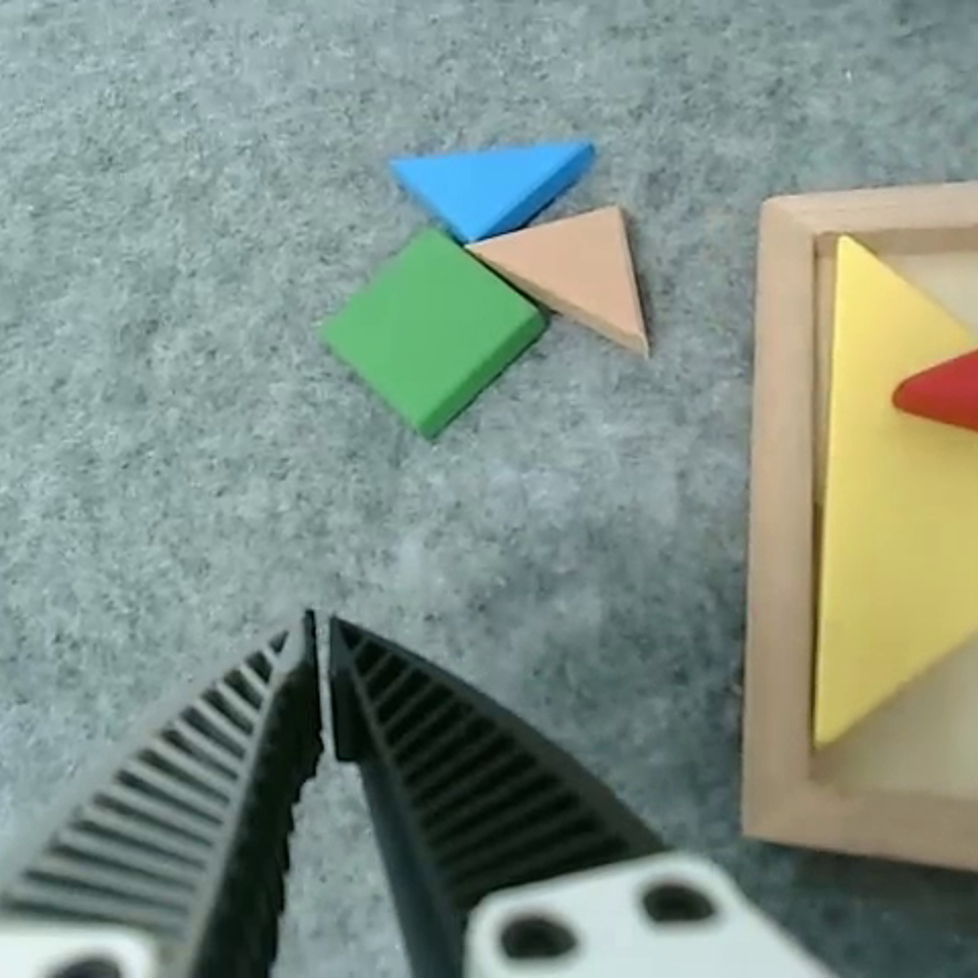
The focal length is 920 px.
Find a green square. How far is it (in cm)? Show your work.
Pixel: (435, 324)
Edge pixels: (372, 389), (491, 271)
Apparent span = sqrt((491 - 372)**2 + (389 - 271)**2) = 168 px
Actual span ~ 3.6 cm
Distance = focal length * actual span / apparent span = 920 * 3.6 / 168 = 19.7 cm
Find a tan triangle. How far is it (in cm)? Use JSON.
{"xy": [571, 263], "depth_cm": 19.0}
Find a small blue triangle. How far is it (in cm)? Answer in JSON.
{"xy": [490, 192], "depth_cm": 20.3}
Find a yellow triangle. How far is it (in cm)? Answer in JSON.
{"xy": [946, 520], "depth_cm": 15.2}
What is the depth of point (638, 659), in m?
0.168
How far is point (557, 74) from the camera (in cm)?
22.1
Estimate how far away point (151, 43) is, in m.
0.265
